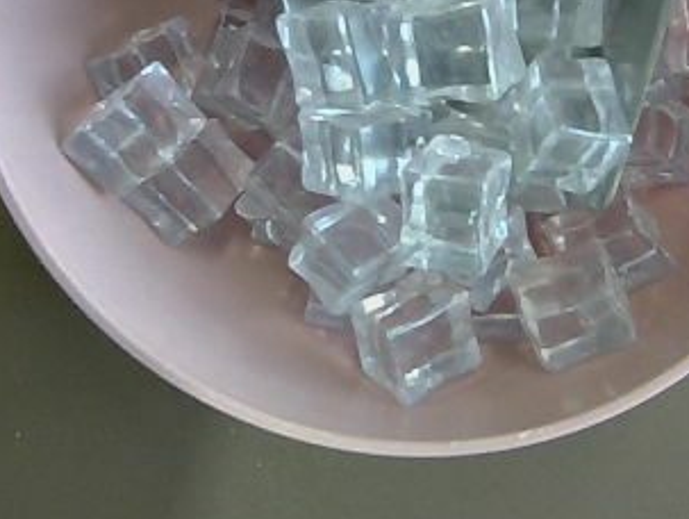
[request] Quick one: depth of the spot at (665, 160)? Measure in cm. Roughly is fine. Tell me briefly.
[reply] In this image, the depth of the spot at (665, 160) is roughly 27 centimetres.
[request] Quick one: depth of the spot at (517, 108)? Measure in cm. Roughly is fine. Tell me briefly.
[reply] In this image, the depth of the spot at (517, 108) is roughly 23 centimetres.
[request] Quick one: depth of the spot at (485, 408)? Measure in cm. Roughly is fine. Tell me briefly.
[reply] In this image, the depth of the spot at (485, 408) is roughly 25 centimetres.
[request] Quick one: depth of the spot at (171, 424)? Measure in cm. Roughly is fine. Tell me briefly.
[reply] In this image, the depth of the spot at (171, 424) is roughly 35 centimetres.
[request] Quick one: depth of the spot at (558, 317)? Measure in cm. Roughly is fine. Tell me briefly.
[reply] In this image, the depth of the spot at (558, 317) is roughly 25 centimetres.
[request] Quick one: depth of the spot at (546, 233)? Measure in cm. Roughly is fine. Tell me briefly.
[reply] In this image, the depth of the spot at (546, 233) is roughly 26 centimetres.
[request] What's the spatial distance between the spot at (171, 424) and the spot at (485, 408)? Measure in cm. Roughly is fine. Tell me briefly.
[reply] The real-world distance between the spot at (171, 424) and the spot at (485, 408) is approximately 13 centimetres.
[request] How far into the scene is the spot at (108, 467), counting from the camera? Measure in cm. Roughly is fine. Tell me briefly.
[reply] The range from the camera to the spot at (108, 467) is 35 centimetres.
